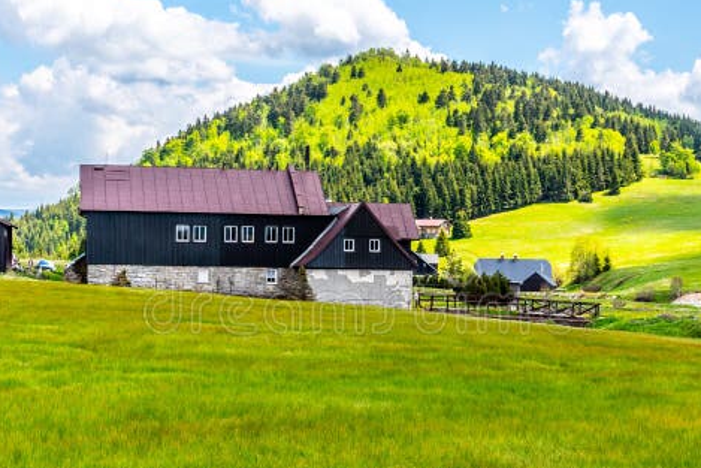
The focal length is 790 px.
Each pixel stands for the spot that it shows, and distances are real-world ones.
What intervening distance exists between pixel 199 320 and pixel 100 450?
26932 mm

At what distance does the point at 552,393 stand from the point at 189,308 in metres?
33.0

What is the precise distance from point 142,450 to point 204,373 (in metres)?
8.30

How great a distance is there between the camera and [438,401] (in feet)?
55.6

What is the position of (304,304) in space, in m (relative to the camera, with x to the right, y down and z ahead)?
(-3.40, 5.19, 57.93)

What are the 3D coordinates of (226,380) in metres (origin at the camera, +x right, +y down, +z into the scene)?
(-2.93, 3.47, 18.57)

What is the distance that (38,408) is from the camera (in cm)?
1434

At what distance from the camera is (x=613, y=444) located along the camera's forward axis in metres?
13.0

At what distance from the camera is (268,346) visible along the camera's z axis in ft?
87.9

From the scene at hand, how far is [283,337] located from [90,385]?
544 inches

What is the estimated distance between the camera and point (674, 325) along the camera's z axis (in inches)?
2590

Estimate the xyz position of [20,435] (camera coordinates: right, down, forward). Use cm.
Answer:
(-511, 313, 1217)

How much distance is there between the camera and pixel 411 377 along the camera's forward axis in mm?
20481

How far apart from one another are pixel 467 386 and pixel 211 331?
15.3m

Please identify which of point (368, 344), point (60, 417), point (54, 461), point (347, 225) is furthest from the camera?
point (347, 225)

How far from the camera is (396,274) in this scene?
6978 cm

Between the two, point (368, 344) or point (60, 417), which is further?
point (368, 344)

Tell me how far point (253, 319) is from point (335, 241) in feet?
95.1

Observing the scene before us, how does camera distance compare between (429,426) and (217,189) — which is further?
(217,189)

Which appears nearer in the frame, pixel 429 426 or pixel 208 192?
pixel 429 426

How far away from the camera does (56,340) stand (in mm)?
25908

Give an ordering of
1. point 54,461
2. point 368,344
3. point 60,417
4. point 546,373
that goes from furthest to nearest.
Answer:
point 368,344 → point 546,373 → point 60,417 → point 54,461

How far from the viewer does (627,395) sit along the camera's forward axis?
18.9m
